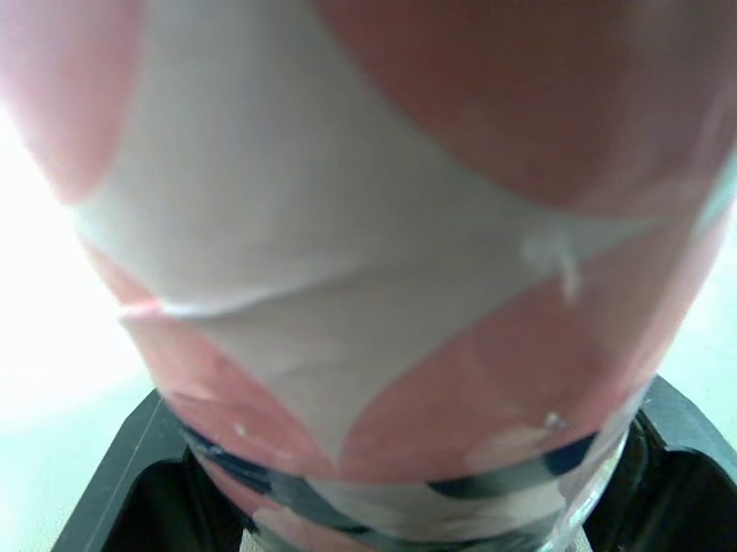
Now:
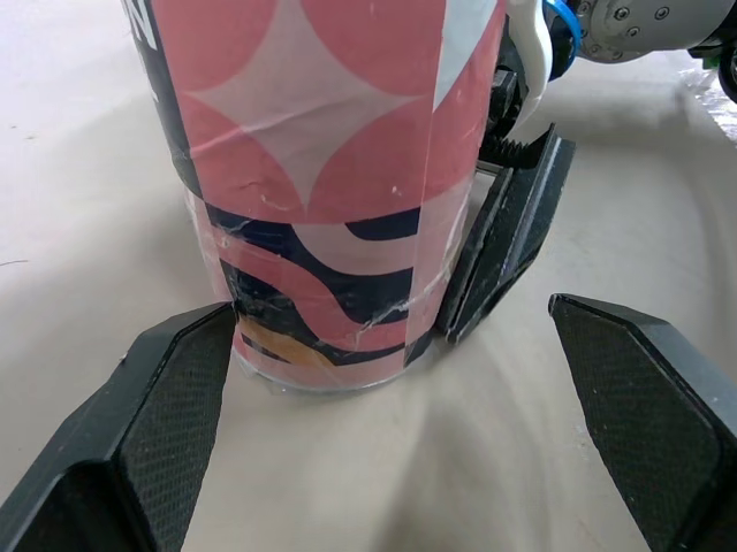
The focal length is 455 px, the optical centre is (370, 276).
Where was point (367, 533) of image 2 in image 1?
out of view
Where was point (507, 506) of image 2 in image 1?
out of view
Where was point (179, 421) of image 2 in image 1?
on the gripper
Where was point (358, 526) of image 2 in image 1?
out of view
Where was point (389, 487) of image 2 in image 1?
out of view
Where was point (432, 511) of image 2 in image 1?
out of view
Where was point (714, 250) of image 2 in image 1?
out of view
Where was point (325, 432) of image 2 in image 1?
out of view
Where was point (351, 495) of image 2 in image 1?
out of view
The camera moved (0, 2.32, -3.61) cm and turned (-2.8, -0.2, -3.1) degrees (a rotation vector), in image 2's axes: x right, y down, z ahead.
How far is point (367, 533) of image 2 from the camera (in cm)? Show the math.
Match in image 1: out of view, so can't triangulate
Depth by eye ≈ 10.2 cm
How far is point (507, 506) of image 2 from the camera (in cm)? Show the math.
Match in image 1: out of view, so can't triangulate
Depth by eye ≈ 10.7 cm
